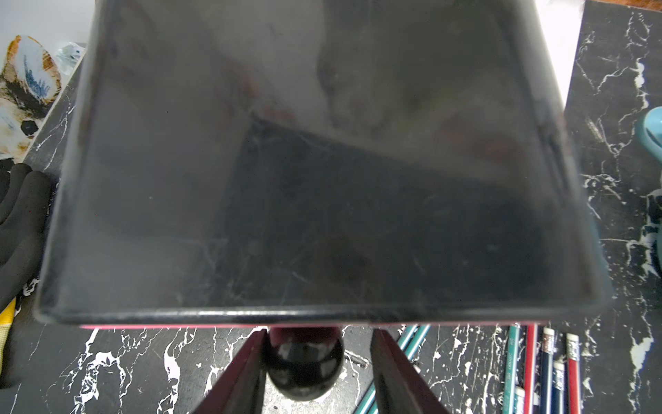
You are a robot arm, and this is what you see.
Relative to the hand, does the red pencil at (529, 388) fall on the left or right?
A: left B: right
B

Please estimate how far the red pencil at (529, 388) lies ahead of the gripper tips along its pointing axis.
A: 0.05 m B: 0.10 m
A

